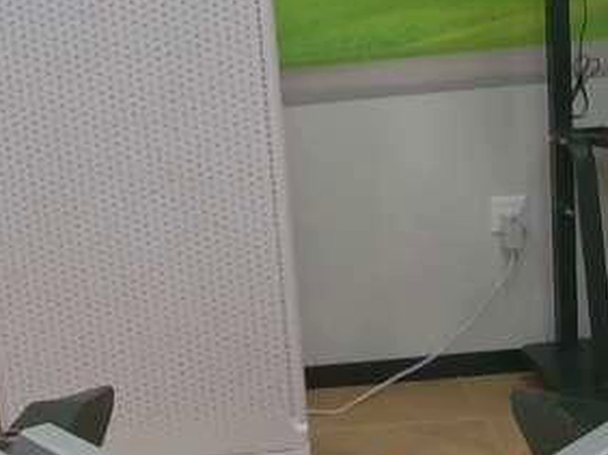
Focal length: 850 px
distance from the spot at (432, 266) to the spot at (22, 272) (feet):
3
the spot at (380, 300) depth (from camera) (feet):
7
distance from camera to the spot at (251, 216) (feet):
5
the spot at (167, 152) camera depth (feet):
5
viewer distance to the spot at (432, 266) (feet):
7
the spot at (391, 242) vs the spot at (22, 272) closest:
spot at (22, 272)
